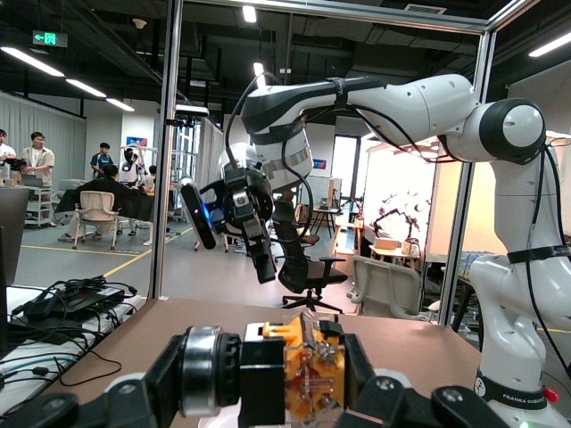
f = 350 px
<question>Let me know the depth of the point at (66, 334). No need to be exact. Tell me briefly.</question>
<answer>That's 972 mm.</answer>
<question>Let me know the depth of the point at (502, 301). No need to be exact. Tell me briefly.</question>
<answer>That's 706 mm.</answer>
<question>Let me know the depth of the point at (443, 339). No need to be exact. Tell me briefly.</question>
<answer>That's 1282 mm.</answer>
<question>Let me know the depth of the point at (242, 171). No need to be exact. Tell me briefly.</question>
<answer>That's 501 mm.</answer>
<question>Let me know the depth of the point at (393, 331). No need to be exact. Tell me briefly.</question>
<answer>That's 1314 mm.</answer>
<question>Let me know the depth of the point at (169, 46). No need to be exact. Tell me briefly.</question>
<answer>That's 1217 mm.</answer>
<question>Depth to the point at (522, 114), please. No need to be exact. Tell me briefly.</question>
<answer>584 mm, roughly.</answer>
